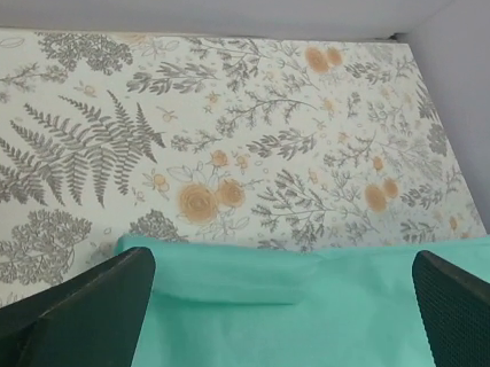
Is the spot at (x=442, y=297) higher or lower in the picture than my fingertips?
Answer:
lower
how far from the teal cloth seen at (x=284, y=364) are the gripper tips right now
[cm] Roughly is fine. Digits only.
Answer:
28
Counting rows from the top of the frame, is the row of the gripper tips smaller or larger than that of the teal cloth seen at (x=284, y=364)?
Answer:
smaller
